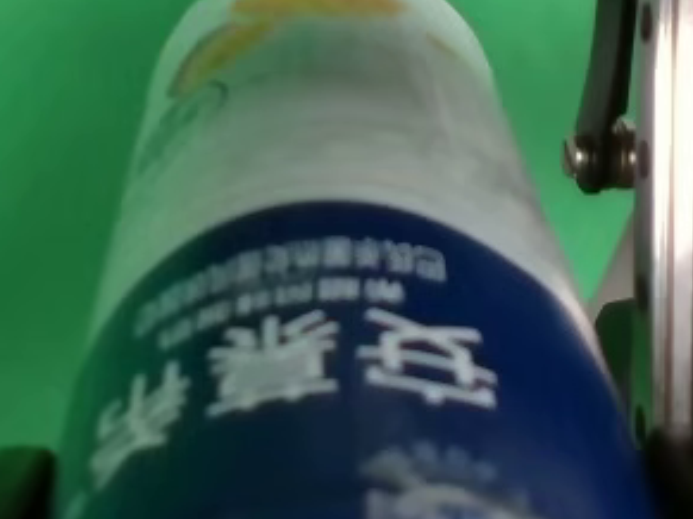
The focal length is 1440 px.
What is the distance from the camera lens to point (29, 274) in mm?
386

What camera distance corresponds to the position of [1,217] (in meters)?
0.382

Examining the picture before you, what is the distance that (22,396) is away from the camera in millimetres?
381

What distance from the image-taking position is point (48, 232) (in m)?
0.391

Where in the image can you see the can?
(334, 398)

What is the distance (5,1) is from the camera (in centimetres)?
39.0
